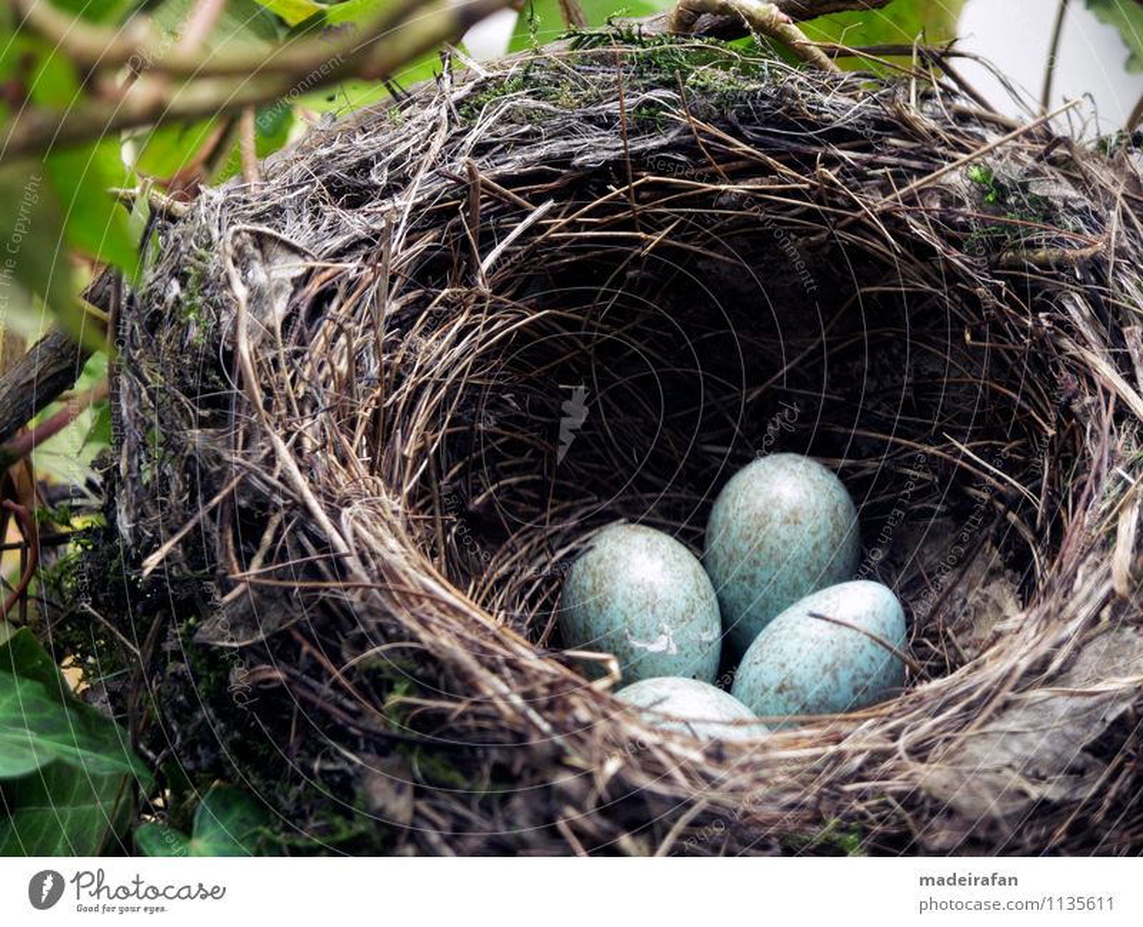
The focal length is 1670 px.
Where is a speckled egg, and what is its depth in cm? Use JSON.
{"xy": [777, 540], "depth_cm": 21.4}
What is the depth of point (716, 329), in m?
0.230
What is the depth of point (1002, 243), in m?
0.211
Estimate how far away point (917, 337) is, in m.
0.220
